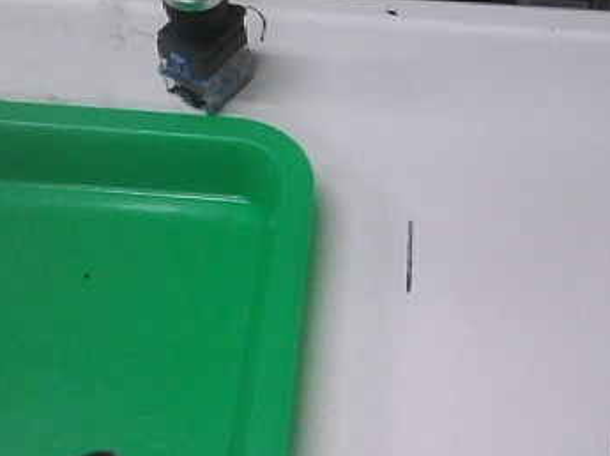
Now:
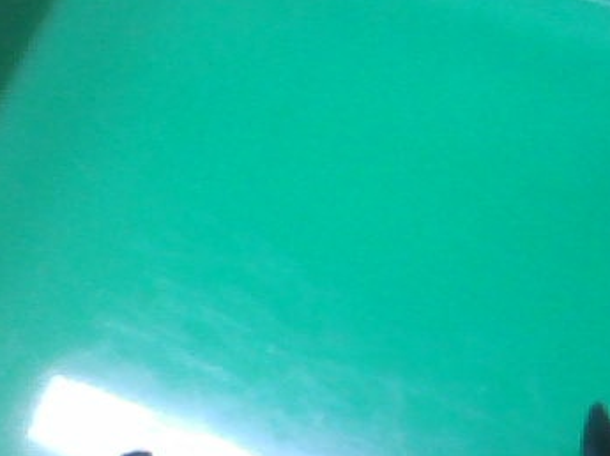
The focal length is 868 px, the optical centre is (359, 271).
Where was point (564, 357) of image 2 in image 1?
[36, 343]
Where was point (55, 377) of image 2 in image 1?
out of view
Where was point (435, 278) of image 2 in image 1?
out of view
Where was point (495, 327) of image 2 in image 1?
[1, 338]
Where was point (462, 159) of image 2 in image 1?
out of view
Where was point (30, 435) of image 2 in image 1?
out of view
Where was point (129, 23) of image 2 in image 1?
out of view
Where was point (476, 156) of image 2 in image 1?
out of view
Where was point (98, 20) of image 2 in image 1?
out of view
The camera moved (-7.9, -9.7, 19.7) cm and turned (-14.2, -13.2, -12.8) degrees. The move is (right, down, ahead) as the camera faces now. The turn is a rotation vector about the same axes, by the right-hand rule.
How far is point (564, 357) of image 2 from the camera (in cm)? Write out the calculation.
In image 1: (36, 343)
Lens distortion: small
Corrected for the turn = (36, 343) rotated by (14.2, 13.2, 12.8) degrees = (261, 80)
Parallax in x = 261 - 564 = -303 px
Pixels from centre = 261 - 359 = -98 px
Depth = (focal length * move right - pixels from centre * move ahead) / parallax = (868 * (-7.9) - (-98) * 19.7) / (-303) = (-6857.2 - (-1930.6)) / (-303) = -4926.6 / (-303) = 16.3 cm
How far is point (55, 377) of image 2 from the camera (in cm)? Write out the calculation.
In image 1: out of view, so can't triangulate
Depth ≈ 17.1 cm
